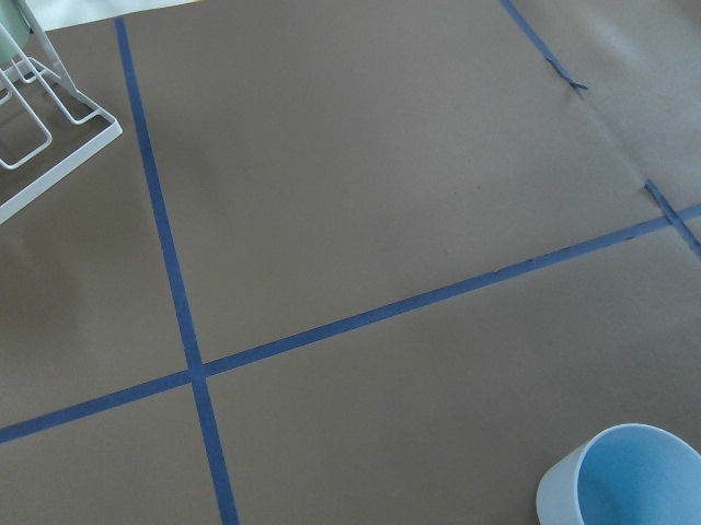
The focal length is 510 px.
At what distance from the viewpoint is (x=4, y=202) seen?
409mm

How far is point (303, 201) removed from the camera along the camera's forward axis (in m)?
0.420

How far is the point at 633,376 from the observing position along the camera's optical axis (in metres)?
0.359

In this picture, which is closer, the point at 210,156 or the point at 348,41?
the point at 210,156

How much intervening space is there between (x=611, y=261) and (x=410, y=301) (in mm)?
165

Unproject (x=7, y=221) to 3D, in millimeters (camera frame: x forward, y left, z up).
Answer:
(403, 274, 35)

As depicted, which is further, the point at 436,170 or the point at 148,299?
the point at 436,170

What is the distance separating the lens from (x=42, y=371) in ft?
1.148

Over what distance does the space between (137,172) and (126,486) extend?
0.810 feet

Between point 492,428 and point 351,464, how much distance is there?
0.097m

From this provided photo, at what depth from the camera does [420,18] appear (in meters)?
0.530

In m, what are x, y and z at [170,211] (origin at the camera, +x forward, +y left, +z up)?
(0.412, 0.146, 0.044)

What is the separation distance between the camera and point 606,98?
48.4cm

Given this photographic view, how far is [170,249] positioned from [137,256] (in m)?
0.025

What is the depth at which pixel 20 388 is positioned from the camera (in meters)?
0.344

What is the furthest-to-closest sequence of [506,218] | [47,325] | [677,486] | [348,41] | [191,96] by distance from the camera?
[348,41]
[191,96]
[506,218]
[47,325]
[677,486]

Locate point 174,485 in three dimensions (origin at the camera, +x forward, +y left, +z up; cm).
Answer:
(32.0, 11.1, -13.8)

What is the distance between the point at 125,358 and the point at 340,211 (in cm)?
19.4

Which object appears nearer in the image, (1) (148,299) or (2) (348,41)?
(1) (148,299)

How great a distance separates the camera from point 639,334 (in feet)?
1.227

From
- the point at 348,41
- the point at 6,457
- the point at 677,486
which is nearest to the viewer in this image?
the point at 677,486

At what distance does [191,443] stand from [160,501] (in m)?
0.037

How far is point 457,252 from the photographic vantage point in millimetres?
402
